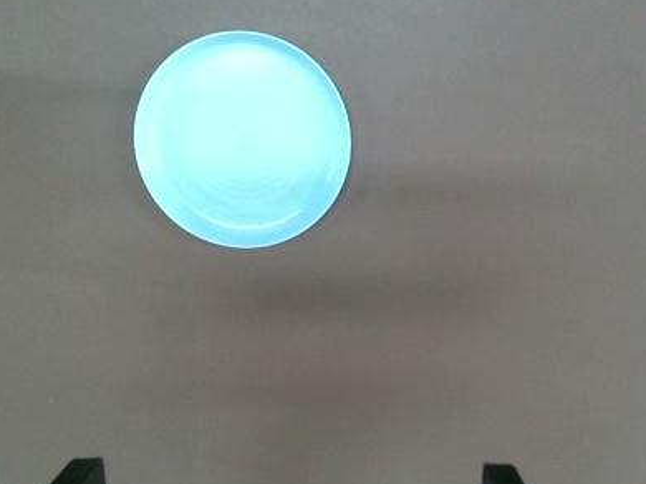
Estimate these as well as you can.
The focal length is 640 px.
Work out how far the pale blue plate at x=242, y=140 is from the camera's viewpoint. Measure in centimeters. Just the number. 56.6
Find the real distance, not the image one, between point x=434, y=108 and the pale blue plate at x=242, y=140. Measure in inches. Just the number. 6.7
